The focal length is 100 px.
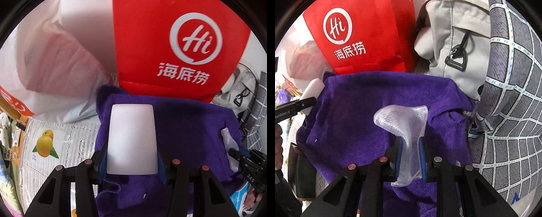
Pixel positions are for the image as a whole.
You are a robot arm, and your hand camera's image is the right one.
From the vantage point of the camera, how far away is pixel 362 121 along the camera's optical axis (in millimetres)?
171

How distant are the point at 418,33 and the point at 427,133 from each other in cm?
18.0

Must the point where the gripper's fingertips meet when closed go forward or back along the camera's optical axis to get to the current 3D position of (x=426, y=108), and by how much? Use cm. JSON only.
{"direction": "forward", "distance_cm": 2.6}

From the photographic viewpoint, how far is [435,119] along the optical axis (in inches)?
5.37

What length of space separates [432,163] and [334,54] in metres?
0.28

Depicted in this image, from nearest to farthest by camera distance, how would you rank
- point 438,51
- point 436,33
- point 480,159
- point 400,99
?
1. point 480,159
2. point 436,33
3. point 438,51
4. point 400,99

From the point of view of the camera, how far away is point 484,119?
0.10m

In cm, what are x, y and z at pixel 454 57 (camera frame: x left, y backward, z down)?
(-6.6, -12.7, -8.3)

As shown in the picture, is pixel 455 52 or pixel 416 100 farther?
pixel 416 100

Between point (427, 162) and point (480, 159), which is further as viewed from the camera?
point (480, 159)

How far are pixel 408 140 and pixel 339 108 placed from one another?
0.18 m

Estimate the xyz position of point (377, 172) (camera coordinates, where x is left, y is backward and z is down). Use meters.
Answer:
(0.023, -0.061, 0.041)

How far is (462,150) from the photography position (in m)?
0.11

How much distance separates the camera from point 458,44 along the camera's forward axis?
0.11 metres

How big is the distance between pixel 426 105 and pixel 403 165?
0.10m

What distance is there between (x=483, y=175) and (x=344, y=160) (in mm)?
212

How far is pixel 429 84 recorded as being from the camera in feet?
0.54

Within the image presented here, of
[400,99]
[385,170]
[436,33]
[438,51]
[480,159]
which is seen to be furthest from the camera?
[400,99]

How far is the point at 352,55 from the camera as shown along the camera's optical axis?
16.1cm

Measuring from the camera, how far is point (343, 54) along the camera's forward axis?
6.32 inches

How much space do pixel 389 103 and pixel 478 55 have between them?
167 millimetres

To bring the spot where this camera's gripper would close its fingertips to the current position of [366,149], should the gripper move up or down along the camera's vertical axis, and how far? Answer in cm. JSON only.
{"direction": "down", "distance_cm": 2.1}

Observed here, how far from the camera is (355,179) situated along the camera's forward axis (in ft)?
0.17

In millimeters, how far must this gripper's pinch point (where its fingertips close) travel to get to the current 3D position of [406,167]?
34

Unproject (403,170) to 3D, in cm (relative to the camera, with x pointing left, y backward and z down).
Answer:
(0.9, -11.1, 7.0)

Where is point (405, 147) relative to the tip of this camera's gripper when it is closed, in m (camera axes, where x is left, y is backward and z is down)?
(0.007, 0.008, 0.006)
